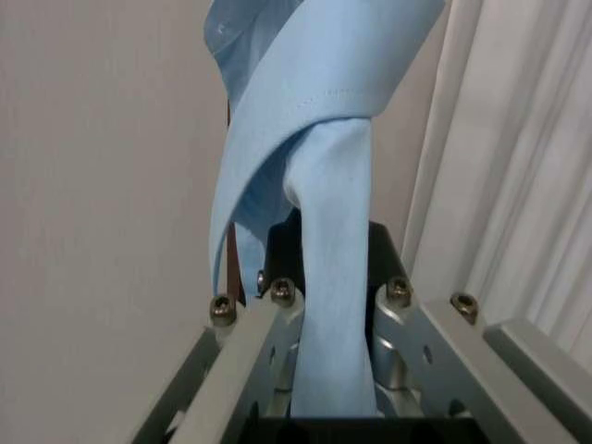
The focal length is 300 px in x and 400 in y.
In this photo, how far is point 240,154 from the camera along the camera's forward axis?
0.405ft

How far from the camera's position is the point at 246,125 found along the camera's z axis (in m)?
0.121

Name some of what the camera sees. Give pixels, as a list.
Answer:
- blue fabric (324,185)

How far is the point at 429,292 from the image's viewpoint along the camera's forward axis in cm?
56.1

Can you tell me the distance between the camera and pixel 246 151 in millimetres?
120
